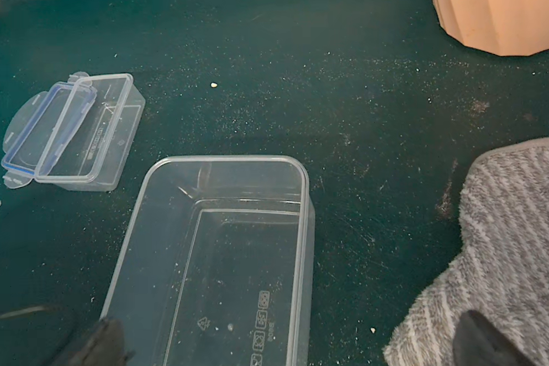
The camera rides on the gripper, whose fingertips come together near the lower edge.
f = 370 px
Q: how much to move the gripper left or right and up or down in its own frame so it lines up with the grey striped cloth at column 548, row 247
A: right by 19.2 cm, down by 10.4 cm
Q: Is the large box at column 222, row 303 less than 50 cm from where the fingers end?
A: yep
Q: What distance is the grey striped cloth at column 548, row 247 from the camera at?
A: approx. 27.0 cm
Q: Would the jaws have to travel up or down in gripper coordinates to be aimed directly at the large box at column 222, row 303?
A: down
